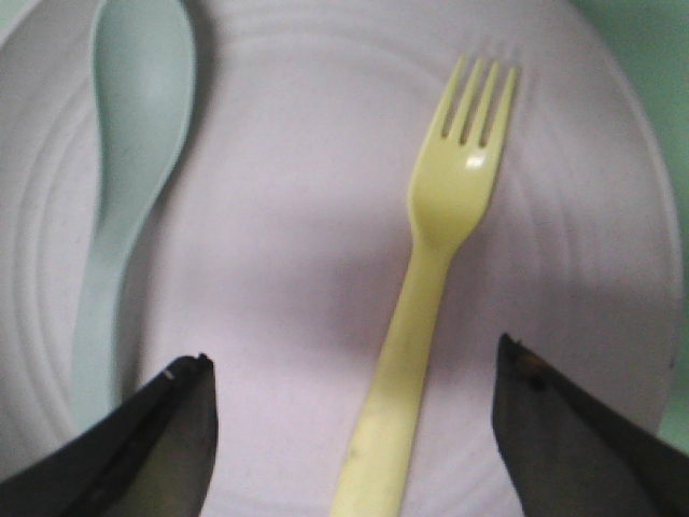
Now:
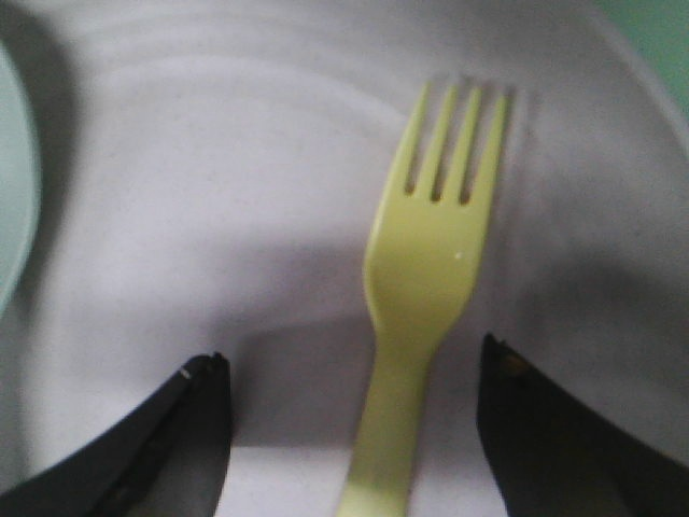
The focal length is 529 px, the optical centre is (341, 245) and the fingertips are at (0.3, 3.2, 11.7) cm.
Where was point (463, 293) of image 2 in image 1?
[478, 210]
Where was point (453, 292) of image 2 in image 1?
[472, 208]
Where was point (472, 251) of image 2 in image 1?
[486, 180]
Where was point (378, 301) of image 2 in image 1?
[416, 211]
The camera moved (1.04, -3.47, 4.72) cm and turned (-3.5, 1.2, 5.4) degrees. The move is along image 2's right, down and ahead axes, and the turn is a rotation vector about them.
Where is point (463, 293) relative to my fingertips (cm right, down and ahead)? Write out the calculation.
Same point in image 1: (478, 210)
Lens distortion: small
Corrected for the turn = (478, 210) rotated by (3.5, -1.2, -5.4) degrees = (462, 165)
Parallax in y = 165 - 293 = -128 px
Pixels from centre = 165 - 245 = -80 px
Depth = (focal length * move down - pixels from centre * move ahead) / parallax = (529 * (-3.47) - (-80) * 4.72) / (-128) = (-1835.63 - (-377.6)) / (-128) = -1458.03 / (-128) = 11.4 cm
Right of the camera = (x - centre x) * depth / focal length = (463 - 341) * 11.4 / 529 = 2.6 cm
Down from the camera = (y - centre y) * depth / focal length = (293 - 245) * 11.4 / 529 = 1.0 cm
Offset = (right, down, depth) - fingertips = (2.6, 1.0, 11.4) - (0.3, 3.2, 11.7) = (2.3, -2.2, -0.3) cm
Would the fingertips close on that exact spot? no
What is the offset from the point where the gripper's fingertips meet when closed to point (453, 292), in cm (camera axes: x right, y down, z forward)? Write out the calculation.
Same point in image 1: (472, 208)
Lens distortion: small
Corrected for the turn = (472, 208) rotated by (3.5, -1.2, -5.4) degrees = (456, 164)
Parallax in y = 164 - 292 = -128 px
Pixels from centre = 164 - 245 = -81 px
Depth = (focal length * move down - pixels from centre * move ahead) / parallax = (529 * (-3.47) - (-81) * 4.72) / (-128) = (-1835.63 - (-382.32)) / (-128) = -1453.31 / (-128) = 11.4 cm
Right of the camera = (x - centre x) * depth / focal length = (453 - 341) * 11.4 / 529 = 2.4 cm
Down from the camera = (y - centre y) * depth / focal length = (292 - 245) * 11.4 / 529 = 1.0 cm
Offset = (right, down, depth) - fingertips = (2.4, 1.0, 11.4) - (0.3, 3.2, 11.7) = (2.1, -2.2, -0.3) cm
Would the fingertips close on that exact spot? no
